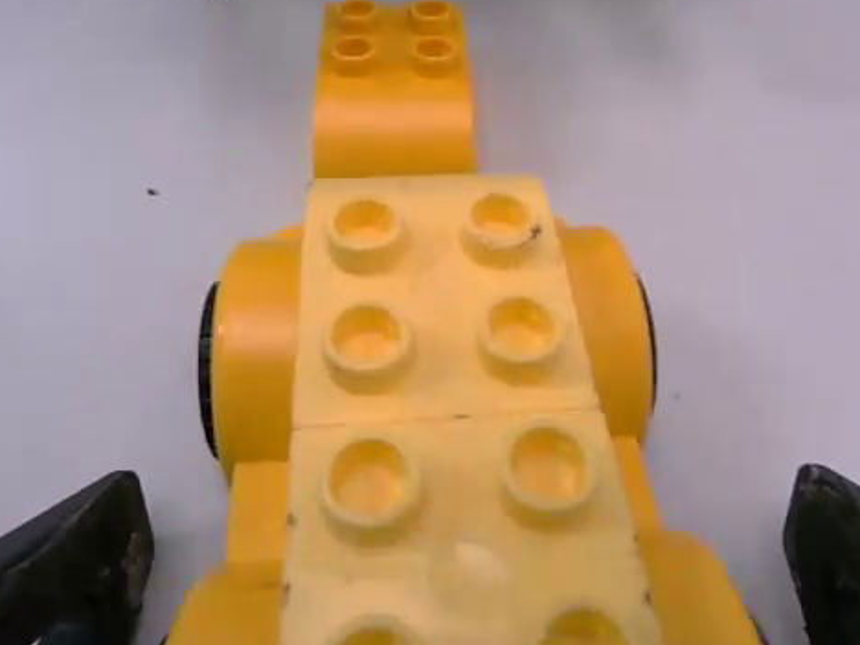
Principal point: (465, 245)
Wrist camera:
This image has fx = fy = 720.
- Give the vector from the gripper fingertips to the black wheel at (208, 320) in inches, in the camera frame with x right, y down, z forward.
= (-1.4, -1.0, 0.1)
